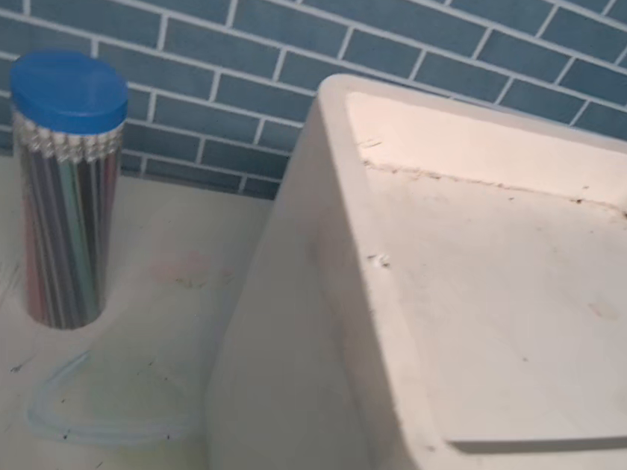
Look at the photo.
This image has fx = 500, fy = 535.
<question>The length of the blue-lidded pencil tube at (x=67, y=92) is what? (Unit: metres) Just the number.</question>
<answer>0.207</answer>
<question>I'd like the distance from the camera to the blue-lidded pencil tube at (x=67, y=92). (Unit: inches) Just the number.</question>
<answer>12.0</answer>
